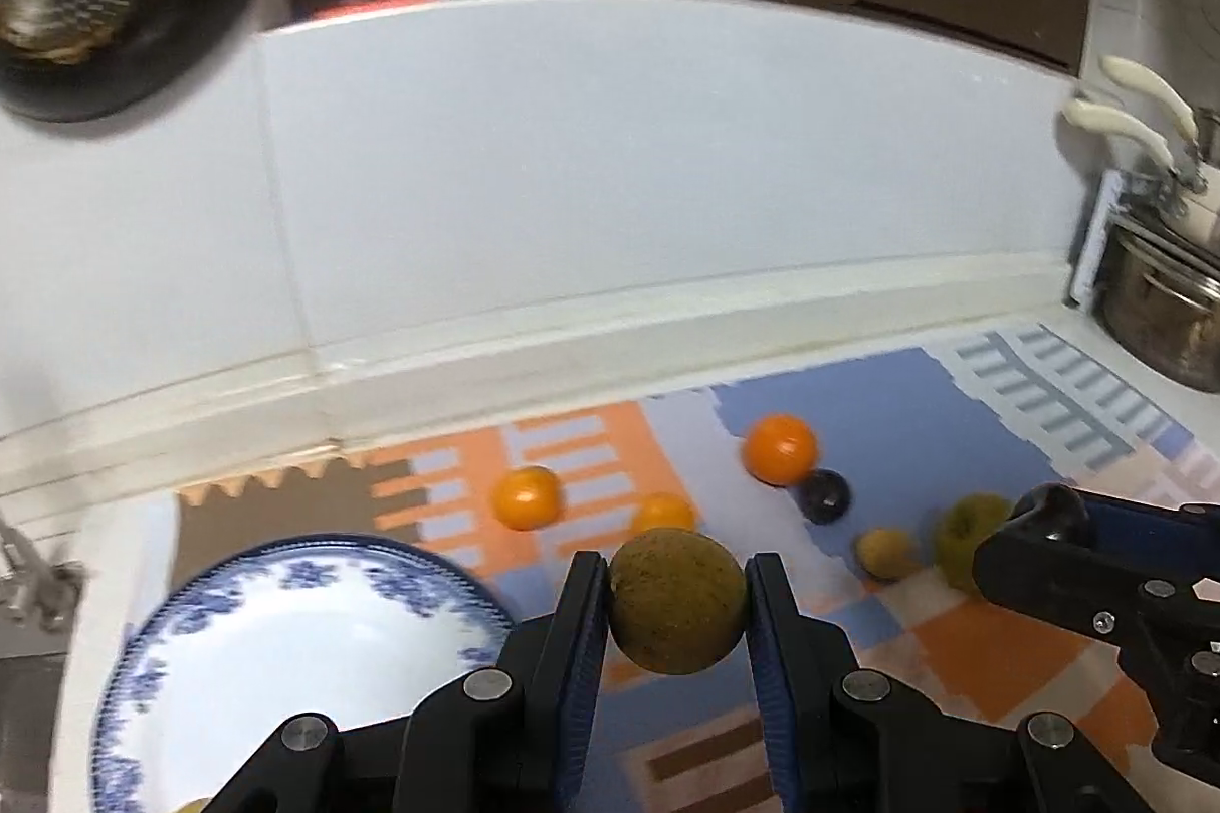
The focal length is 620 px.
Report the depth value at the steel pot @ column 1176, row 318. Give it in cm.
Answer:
Around 44.5 centimeters.
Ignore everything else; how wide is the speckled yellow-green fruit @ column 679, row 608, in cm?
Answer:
Somewhere near 2.3 centimeters.
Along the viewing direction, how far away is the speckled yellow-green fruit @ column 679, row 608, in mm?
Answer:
Looks like 100 millimeters.
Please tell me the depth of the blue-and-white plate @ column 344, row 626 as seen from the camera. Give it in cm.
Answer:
Close to 23.3 centimeters.
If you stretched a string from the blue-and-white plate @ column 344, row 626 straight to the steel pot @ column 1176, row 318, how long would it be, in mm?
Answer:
Around 689 millimeters.
